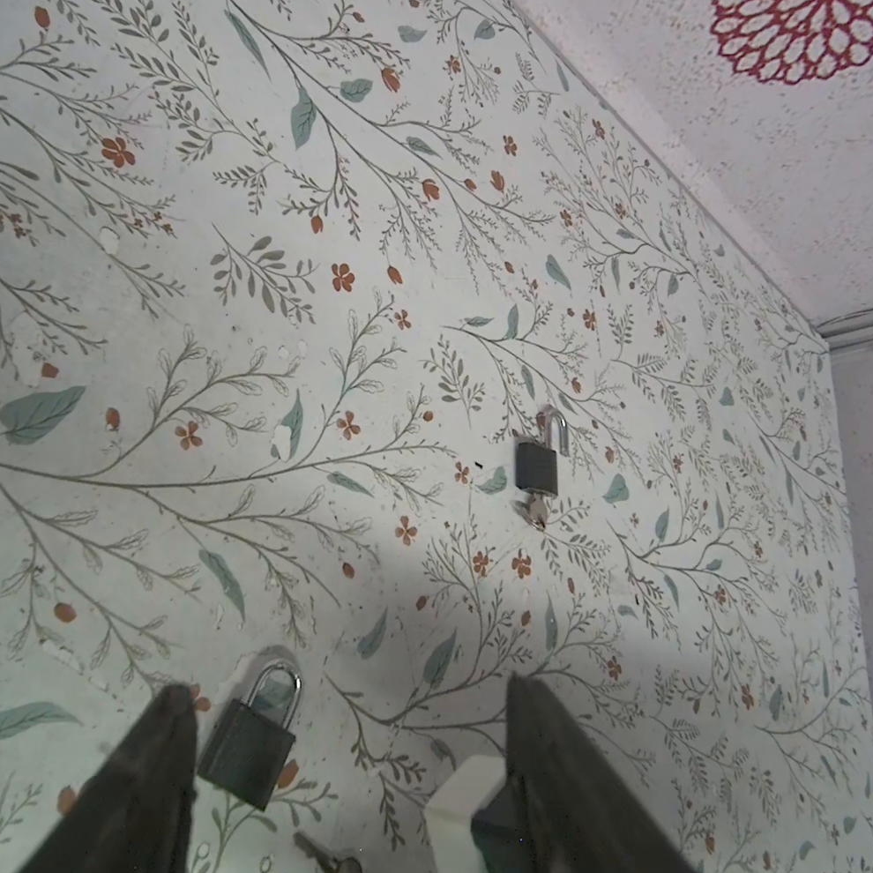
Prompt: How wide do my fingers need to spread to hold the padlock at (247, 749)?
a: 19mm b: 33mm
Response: b

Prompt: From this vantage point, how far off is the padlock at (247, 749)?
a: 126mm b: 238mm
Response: b

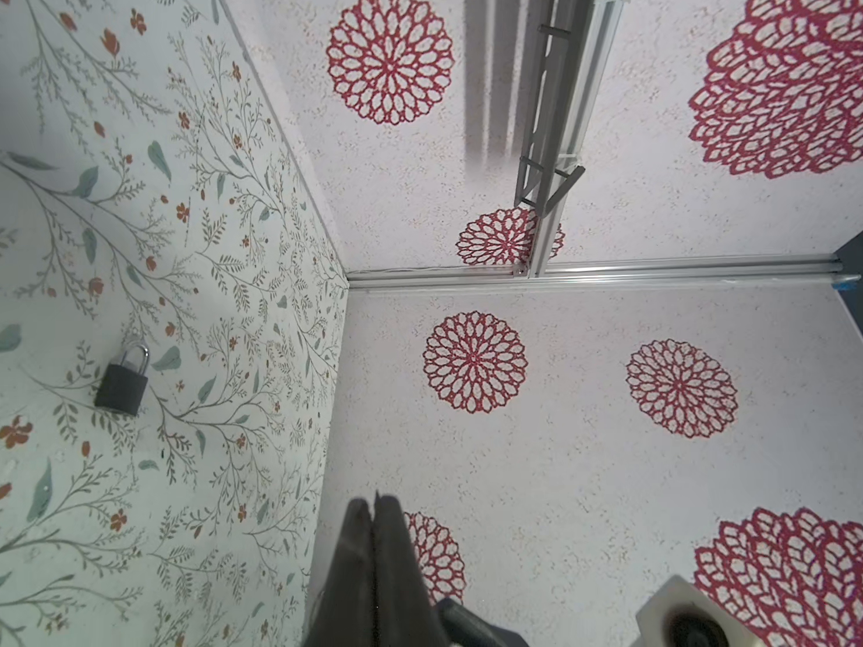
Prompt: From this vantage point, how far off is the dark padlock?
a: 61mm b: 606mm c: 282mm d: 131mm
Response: c

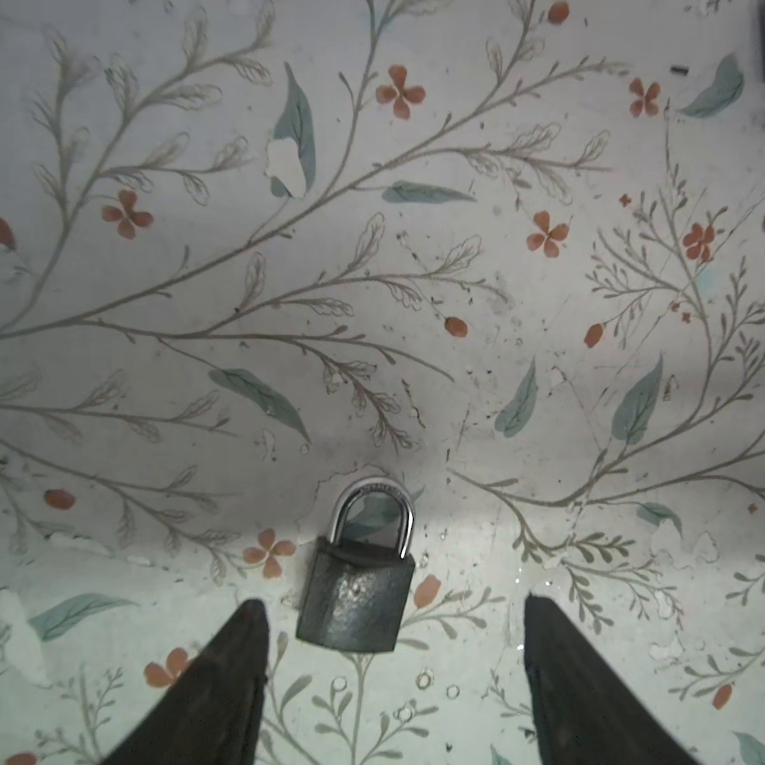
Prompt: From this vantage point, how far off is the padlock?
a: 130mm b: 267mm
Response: a

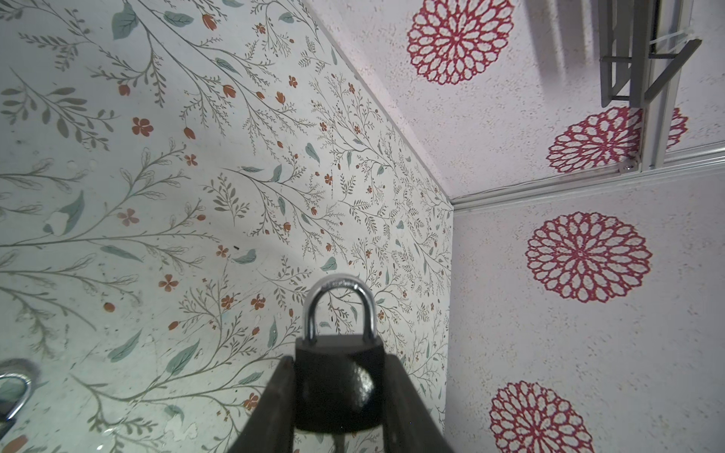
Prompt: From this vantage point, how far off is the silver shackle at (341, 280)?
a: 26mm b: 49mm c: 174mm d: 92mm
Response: d

